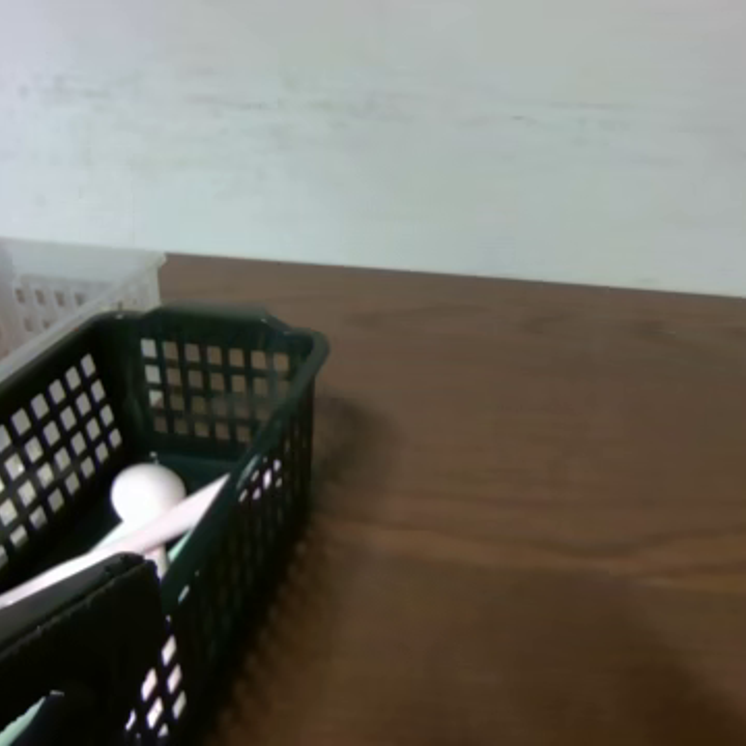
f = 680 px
**From the tips of the fingers, how far is it to the black basket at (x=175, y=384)?
a: 95mm
b: 310mm
c: 172mm**
b

